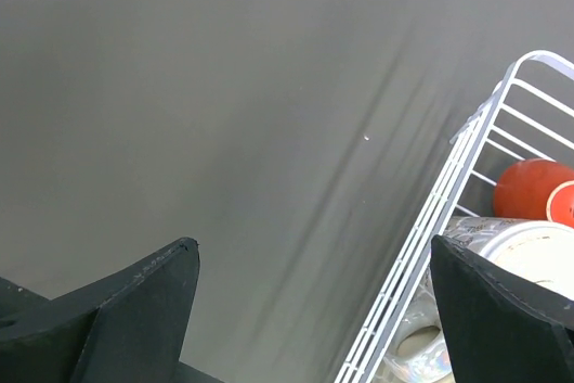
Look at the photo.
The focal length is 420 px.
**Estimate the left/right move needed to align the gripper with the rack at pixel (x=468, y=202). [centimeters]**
Should be 13.1 cm to the right.

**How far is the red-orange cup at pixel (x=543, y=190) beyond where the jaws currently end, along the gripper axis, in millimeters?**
Still 109 mm.

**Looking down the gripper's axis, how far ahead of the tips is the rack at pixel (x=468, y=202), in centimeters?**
The rack at pixel (x=468, y=202) is 14.3 cm ahead.

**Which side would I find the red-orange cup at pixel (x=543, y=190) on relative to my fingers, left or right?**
Looks like right.

